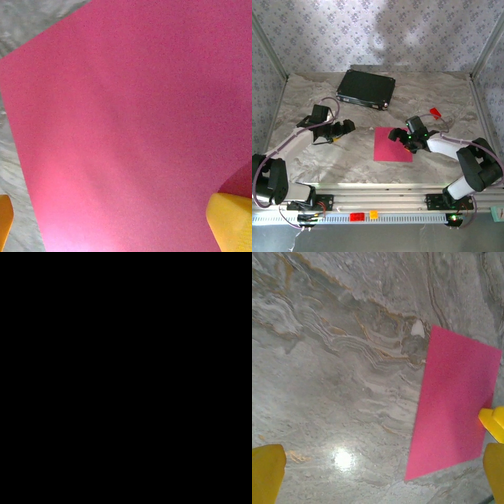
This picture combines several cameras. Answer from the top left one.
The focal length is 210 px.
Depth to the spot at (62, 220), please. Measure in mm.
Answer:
160
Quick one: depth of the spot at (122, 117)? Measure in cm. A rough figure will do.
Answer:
11
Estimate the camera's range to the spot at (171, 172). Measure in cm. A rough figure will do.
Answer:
10
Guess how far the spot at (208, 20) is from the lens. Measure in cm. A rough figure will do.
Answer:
8
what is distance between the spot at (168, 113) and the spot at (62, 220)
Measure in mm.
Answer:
125
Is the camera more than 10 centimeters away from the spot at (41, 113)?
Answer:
yes
